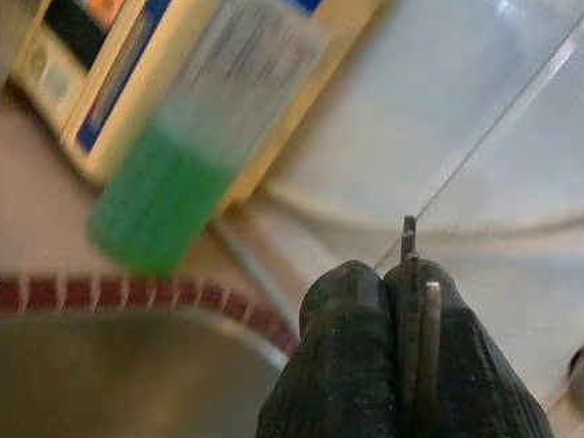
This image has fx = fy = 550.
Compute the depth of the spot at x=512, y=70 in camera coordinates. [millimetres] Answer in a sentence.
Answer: It's 385 millimetres away.
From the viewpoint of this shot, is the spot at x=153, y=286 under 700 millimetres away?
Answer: Yes.
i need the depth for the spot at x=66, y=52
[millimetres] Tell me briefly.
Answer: Close to 354 millimetres.
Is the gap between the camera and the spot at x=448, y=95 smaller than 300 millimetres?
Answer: No.
